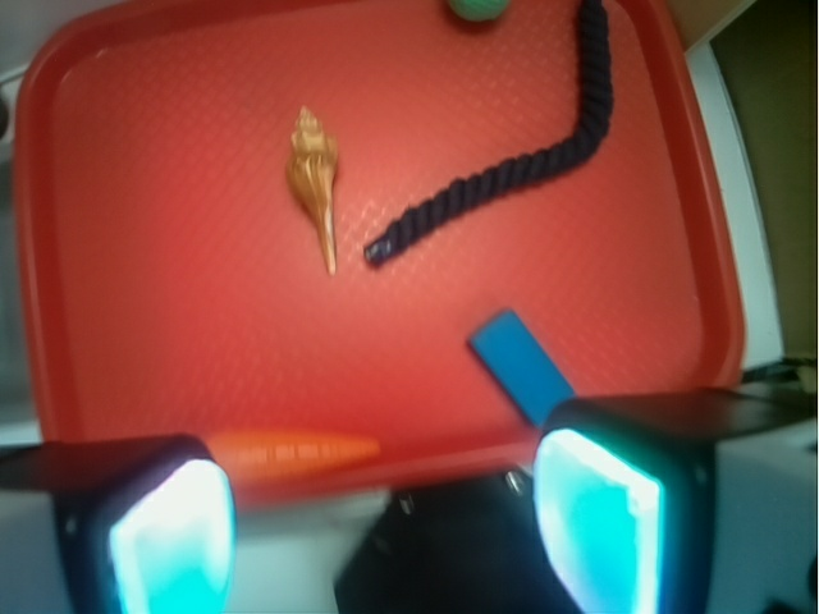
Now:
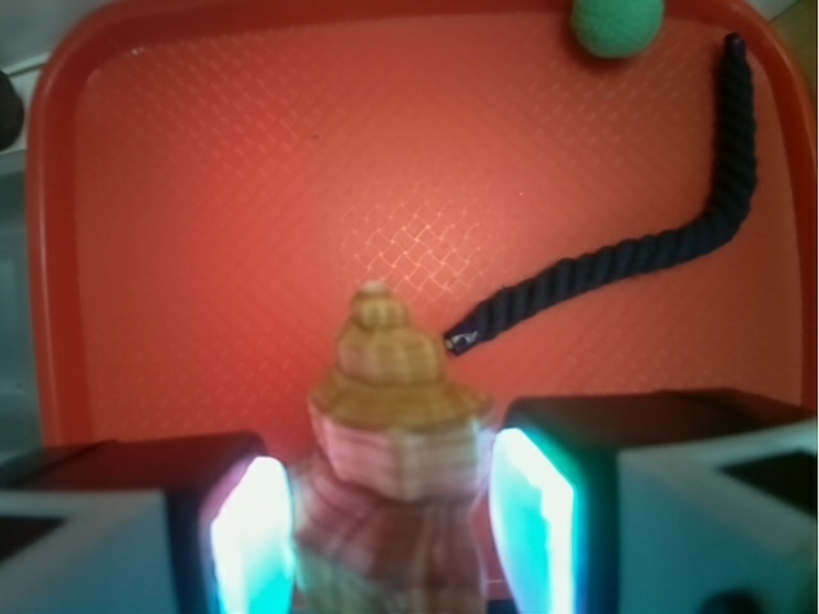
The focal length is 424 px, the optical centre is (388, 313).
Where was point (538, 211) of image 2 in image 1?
[434, 147]
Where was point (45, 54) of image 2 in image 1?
[26, 64]
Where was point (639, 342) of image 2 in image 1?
[531, 245]
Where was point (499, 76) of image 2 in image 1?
[393, 44]
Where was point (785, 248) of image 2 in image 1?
[653, 158]
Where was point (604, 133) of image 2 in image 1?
[483, 80]
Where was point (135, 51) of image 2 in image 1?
[100, 52]
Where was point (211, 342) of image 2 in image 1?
[175, 277]
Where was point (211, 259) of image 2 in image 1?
[170, 209]
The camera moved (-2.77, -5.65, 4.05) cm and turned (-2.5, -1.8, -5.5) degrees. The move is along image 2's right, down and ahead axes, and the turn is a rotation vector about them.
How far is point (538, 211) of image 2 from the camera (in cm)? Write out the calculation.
Match in image 1: (434, 147)
Lens distortion: small
Corrected for the turn = (434, 147) rotated by (2.5, 1.8, 5.5) degrees = (465, 130)
Parallax in y = 130 - 211 = -81 px
Pixels from centre = 130 - 313 = -183 px
Depth = (focal length · move down - pixels from centre · move ahead) / parallax = (424 · (-5.65) - (-183) · 4.05) / (-81) = (-2395.6 - (-741.15)) / (-81) = -1654.45 / (-81) = 20.4 cm
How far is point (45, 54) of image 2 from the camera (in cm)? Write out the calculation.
Match in image 1: (26, 64)
Lens distortion: too large to triangulate
Estimated depth ≈ 20.3 cm
